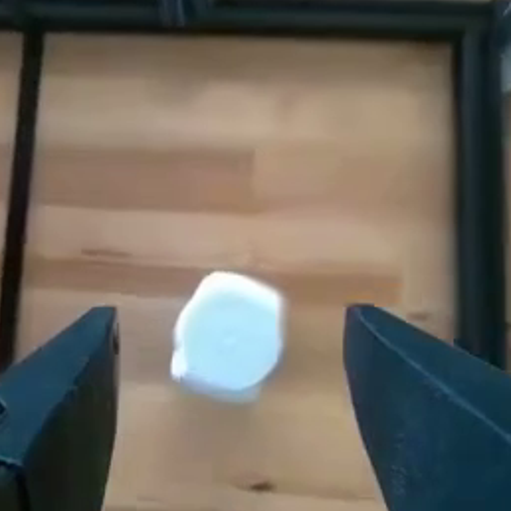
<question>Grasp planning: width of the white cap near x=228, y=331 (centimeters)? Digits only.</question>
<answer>4.1</answer>
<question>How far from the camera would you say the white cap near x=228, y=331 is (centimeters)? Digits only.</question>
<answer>24.1</answer>
